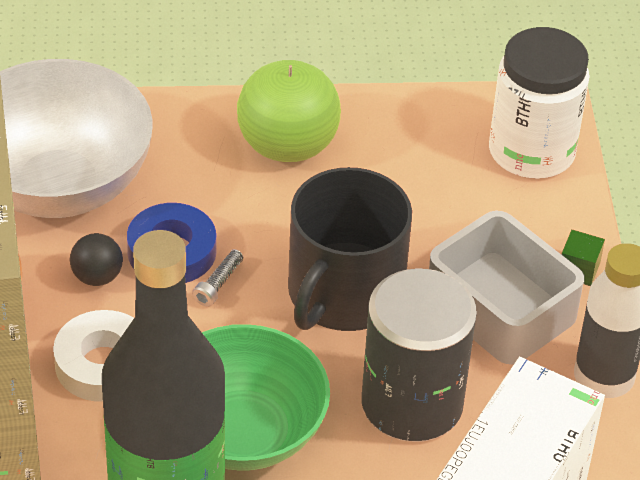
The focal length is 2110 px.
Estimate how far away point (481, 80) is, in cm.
306.6
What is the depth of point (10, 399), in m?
1.266
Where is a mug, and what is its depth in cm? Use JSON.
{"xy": [345, 225], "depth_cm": 161.2}
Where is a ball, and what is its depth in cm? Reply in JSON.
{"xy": [96, 259], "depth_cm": 156.4}
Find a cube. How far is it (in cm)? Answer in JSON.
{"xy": [584, 253], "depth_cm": 159.7}
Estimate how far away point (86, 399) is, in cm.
151.8
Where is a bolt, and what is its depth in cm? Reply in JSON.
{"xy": [217, 279], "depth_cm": 158.2}
